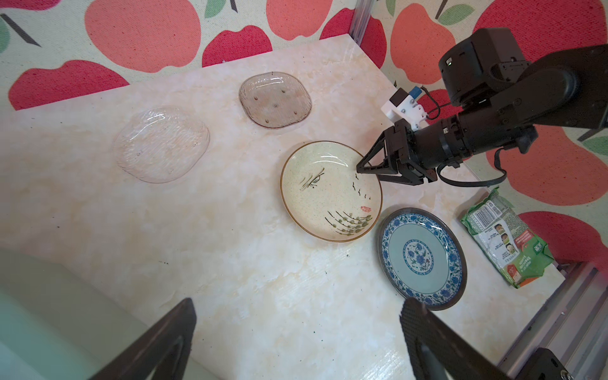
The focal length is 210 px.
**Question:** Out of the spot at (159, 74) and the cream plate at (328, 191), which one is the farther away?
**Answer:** The spot at (159, 74)

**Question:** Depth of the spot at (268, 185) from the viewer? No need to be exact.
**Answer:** Approx. 38 cm

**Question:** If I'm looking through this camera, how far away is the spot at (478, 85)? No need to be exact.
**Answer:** Approx. 24 cm

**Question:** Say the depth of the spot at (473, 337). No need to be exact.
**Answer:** Approx. 32 cm

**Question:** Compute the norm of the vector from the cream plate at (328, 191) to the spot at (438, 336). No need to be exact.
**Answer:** Approx. 33 cm

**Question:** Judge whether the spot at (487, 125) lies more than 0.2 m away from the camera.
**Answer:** Yep

